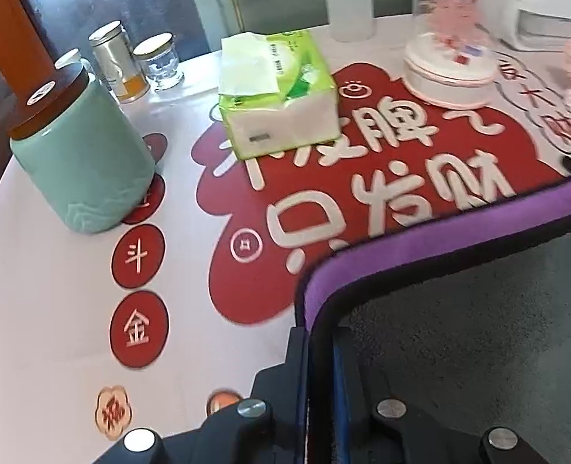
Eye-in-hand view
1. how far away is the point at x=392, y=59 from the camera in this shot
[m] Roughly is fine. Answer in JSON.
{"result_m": 0.40}
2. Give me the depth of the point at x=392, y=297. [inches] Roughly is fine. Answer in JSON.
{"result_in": 5}
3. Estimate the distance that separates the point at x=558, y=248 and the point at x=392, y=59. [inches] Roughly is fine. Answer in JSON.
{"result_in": 13}
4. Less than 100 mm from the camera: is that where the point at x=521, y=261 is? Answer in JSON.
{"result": false}
